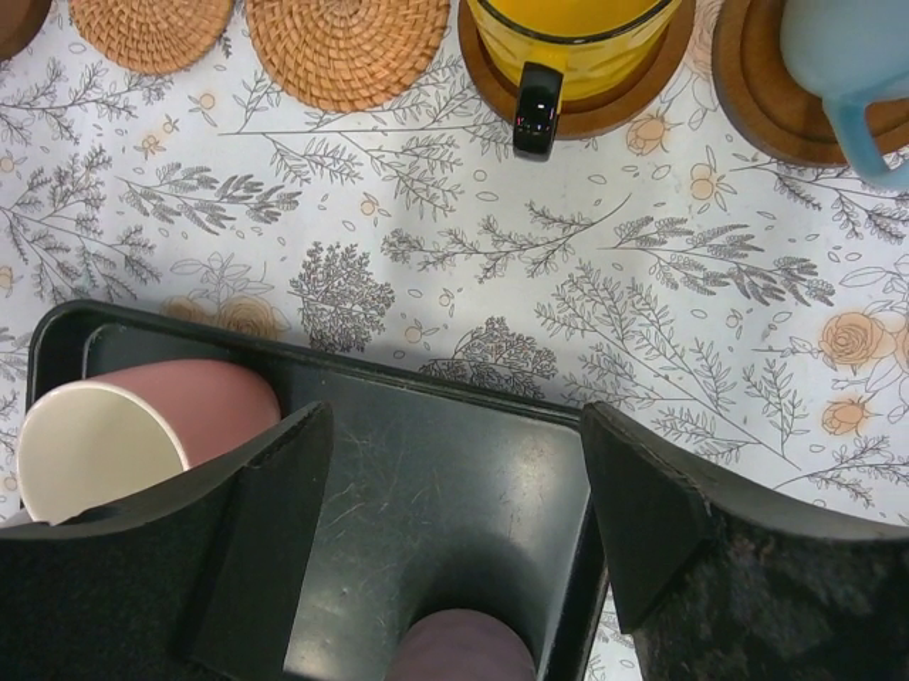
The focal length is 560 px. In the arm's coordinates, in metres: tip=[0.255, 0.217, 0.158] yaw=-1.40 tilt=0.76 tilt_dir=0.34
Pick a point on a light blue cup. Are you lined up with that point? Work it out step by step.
Light blue cup: at (844, 46)
Going straight down, the gripper lands at: (506, 346)
Offset right in the image ≈ 0.124 m
Offset up in the image ≈ 0.117 m
Image right, in the arm's axes = (cos(yaw), sin(yaw)) = (cos(-1.40), sin(-1.40)) = (0.170, -0.985)
Image up, in the arm's axes = (-sin(yaw), cos(yaw)) = (0.985, 0.170)
Move = offset right * image right + offset up * image up = 0.124 * (0.170, -0.985) + 0.117 * (0.985, 0.170) = (0.136, -0.102) m
Goal = tip + move = (0.255, 0.217) + (0.136, -0.102) = (0.391, 0.115) m
Length of the move = sqrt(0.136^2 + (-0.102)^2) = 0.170 m
Lined up (within 0.02 m)? 0.170 >= 0.02, so no
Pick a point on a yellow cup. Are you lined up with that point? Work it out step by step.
Yellow cup: at (563, 50)
Going straight down, the gripper lands at: (506, 346)
Offset right in the image ≈ 0.027 m
Offset up in the image ≈ 0.113 m
Image right, in the arm's axes = (cos(yaw), sin(yaw)) = (cos(-1.40), sin(-1.40)) = (0.170, -0.985)
Image up, in the arm's axes = (-sin(yaw), cos(yaw)) = (0.985, 0.170)
Move = offset right * image right + offset up * image up = 0.027 * (0.170, -0.985) + 0.113 * (0.985, 0.170) = (0.116, -0.007) m
Goal = tip + move = (0.255, 0.217) + (0.116, -0.007) = (0.371, 0.210) m
Length of the move = sqrt(0.116^2 + (-0.007)^2) = 0.116 m
Lined up (within 0.02 m)? 0.116 >= 0.02, so no
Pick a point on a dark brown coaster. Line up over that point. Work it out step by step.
Dark brown coaster: at (591, 117)
Going straight down, the gripper lands at: (506, 346)
Offset right in the image ≈ 0.042 m
Offset up in the image ≈ 0.112 m
Image right, in the arm's axes = (cos(yaw), sin(yaw)) = (cos(-1.40), sin(-1.40)) = (0.170, -0.985)
Image up, in the arm's axes = (-sin(yaw), cos(yaw)) = (0.985, 0.170)
Move = offset right * image right + offset up * image up = 0.042 * (0.170, -0.985) + 0.112 * (0.985, 0.170) = (0.117, -0.022) m
Goal = tip + move = (0.255, 0.217) + (0.117, -0.022) = (0.372, 0.195) m
Length of the move = sqrt(0.117^2 + (-0.022)^2) = 0.119 m
Lined up to begin with (within 0.02 m)? 0.119 >= 0.02, so no
